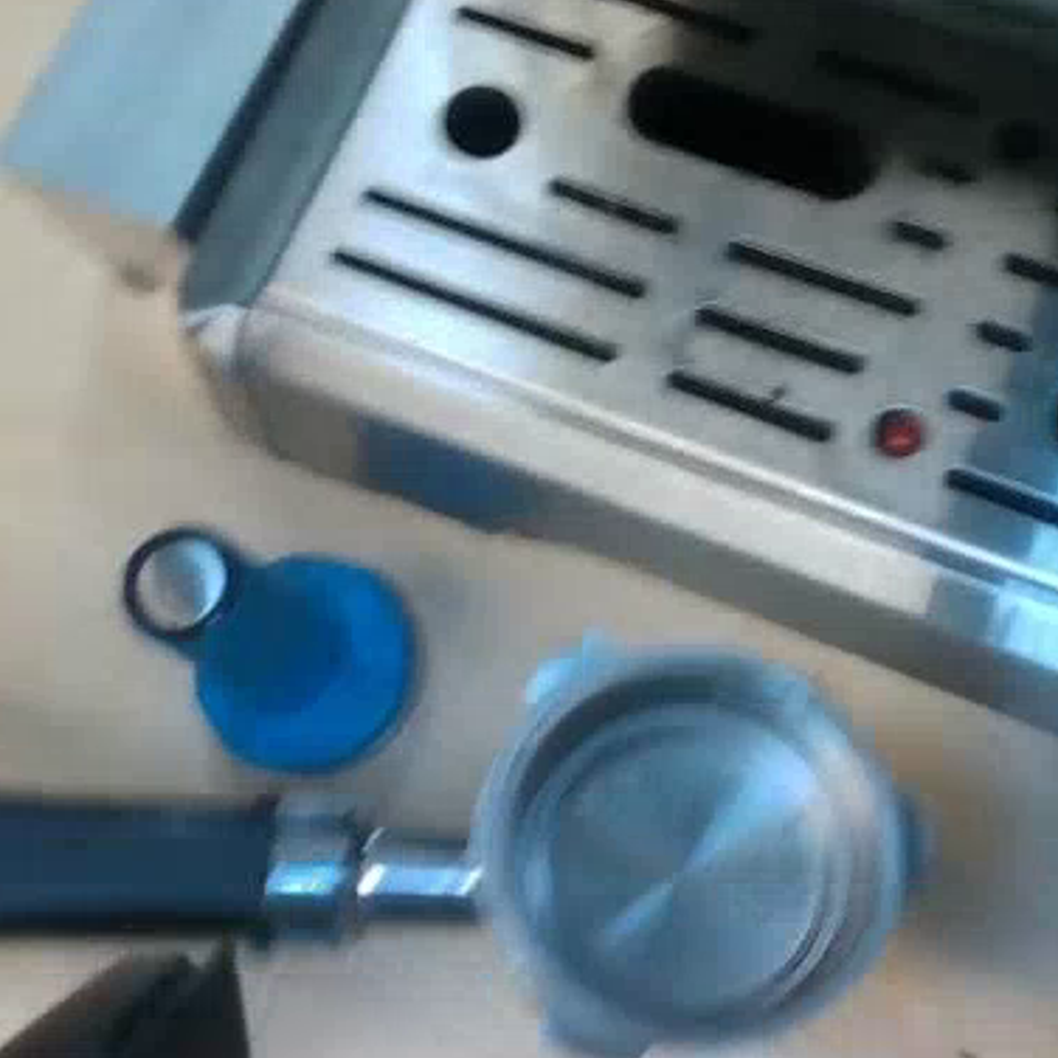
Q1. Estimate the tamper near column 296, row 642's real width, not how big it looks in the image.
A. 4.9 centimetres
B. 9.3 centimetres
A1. A.

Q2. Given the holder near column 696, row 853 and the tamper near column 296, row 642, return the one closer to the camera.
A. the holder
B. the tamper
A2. A.

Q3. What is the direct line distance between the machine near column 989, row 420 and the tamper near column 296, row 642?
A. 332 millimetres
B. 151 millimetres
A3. B.

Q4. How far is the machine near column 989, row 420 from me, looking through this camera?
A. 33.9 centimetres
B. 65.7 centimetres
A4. A.

